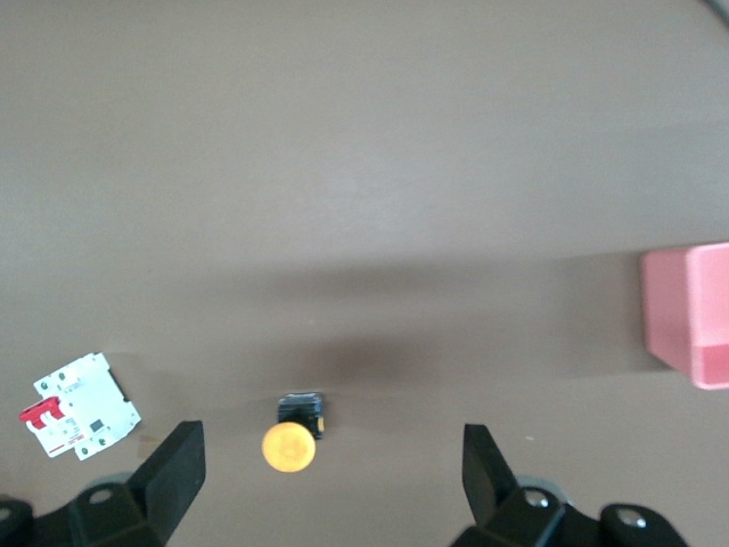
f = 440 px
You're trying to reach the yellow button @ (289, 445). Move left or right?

left

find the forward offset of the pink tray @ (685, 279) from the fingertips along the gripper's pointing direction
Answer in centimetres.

about 17.4 cm

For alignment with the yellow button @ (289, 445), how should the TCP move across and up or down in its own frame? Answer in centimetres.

4.6 cm to the left / 8.8 cm down

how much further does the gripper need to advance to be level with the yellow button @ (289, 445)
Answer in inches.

about 6.3 in

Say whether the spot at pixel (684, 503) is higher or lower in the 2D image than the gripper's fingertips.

lower

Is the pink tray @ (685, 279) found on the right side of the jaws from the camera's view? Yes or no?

yes

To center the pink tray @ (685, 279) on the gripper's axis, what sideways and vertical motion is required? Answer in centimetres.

25.6 cm to the right / 3.6 cm up

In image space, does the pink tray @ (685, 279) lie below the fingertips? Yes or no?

no

